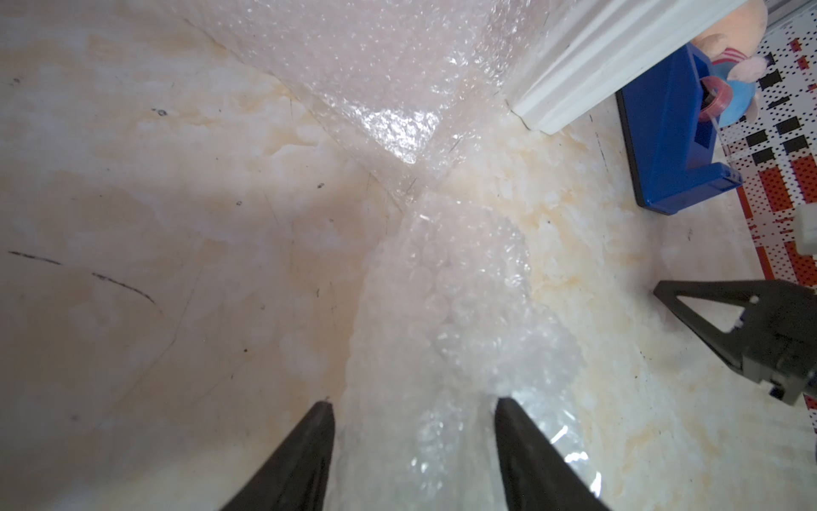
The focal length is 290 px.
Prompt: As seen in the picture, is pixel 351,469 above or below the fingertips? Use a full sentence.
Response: In the picture, pixel 351,469 is below the fingertips.

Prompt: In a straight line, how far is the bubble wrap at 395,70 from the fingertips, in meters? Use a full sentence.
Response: Measured at the fingertips, my distance to the bubble wrap at 395,70 is 0.165 meters.

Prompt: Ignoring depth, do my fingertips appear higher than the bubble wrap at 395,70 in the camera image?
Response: No.

